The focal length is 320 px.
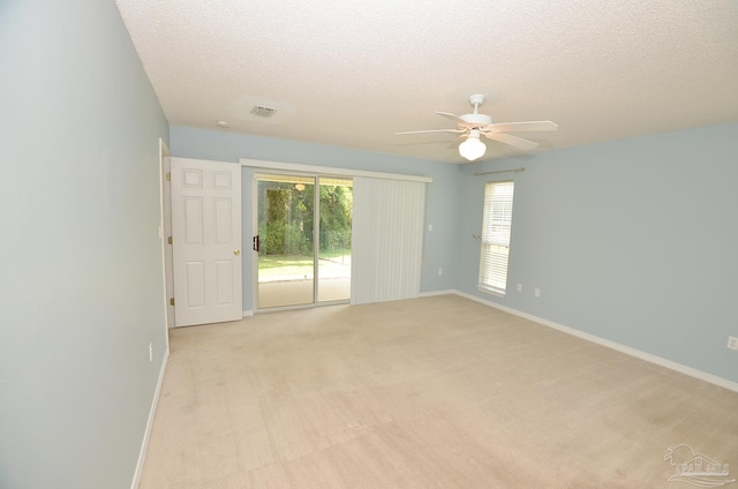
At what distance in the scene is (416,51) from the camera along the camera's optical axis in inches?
76.0

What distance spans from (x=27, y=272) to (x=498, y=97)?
9.52 ft

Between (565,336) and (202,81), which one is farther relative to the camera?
(565,336)

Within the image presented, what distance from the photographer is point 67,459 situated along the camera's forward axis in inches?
37.5

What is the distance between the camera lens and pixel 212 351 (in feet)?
10.9

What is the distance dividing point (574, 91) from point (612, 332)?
9.81 ft

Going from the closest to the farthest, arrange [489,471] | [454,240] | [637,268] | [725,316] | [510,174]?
[489,471] → [725,316] → [637,268] → [510,174] → [454,240]

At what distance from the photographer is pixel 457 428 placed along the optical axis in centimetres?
226

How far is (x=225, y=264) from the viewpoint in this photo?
410 cm

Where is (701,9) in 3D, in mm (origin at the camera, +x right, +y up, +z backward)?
(1528, 1078, -1465)

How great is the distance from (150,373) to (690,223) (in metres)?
5.05

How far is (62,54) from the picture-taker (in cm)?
100

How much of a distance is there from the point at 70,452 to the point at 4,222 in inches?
30.1

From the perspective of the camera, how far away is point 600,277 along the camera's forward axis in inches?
157

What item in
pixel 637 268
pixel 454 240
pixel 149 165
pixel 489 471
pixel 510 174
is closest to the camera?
pixel 489 471

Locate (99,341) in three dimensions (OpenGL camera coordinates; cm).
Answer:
(-108, -39, -127)

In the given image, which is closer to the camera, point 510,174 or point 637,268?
point 637,268

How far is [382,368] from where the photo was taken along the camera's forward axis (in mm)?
3100

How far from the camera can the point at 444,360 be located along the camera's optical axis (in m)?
3.32

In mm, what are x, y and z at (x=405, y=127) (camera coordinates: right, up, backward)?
(407, 1311, -3572)

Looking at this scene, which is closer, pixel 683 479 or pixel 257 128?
pixel 683 479

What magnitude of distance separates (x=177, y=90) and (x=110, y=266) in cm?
195

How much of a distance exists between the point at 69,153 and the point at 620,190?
483 centimetres
